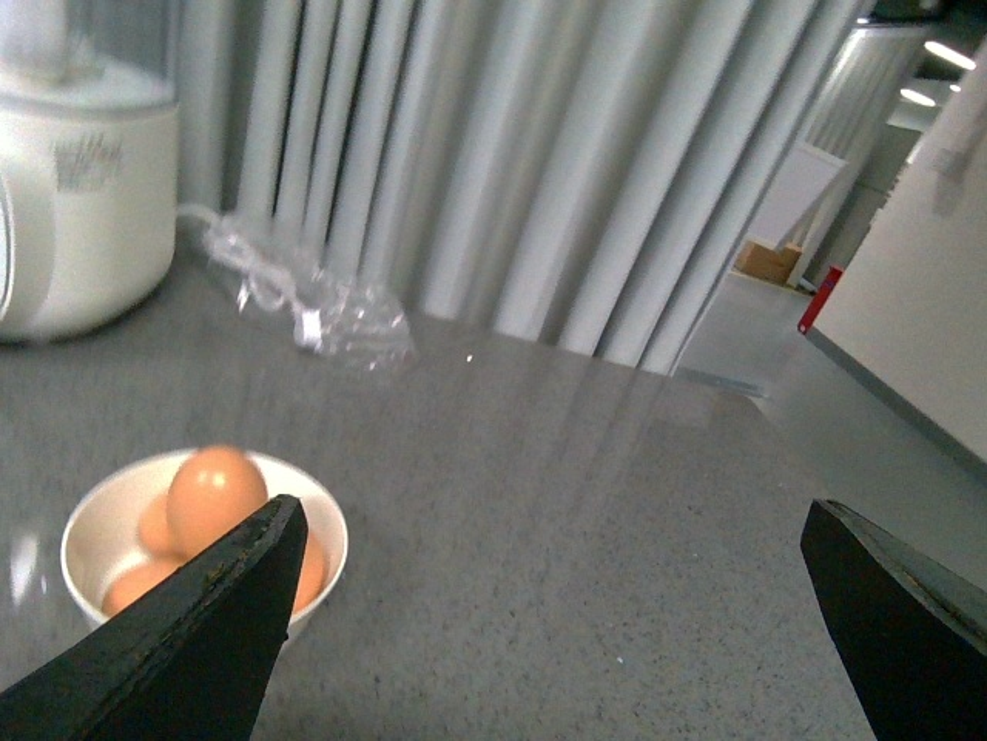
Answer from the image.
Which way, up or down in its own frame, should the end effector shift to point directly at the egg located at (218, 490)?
down
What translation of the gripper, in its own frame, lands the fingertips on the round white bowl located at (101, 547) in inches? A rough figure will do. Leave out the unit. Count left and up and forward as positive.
8, -5, 5
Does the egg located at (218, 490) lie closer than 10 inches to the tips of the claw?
Yes.
